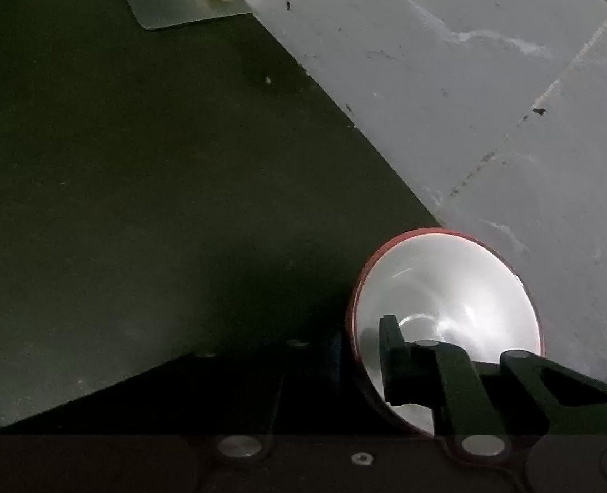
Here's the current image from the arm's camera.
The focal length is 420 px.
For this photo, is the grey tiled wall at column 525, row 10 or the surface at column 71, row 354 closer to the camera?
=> the grey tiled wall at column 525, row 10
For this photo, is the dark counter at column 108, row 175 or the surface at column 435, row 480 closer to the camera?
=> the surface at column 435, row 480
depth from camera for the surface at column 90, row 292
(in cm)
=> 15.5 cm
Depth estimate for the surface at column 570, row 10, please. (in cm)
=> 10.7 cm
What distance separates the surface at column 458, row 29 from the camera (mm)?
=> 150 mm
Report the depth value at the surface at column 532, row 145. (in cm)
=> 15.0 cm
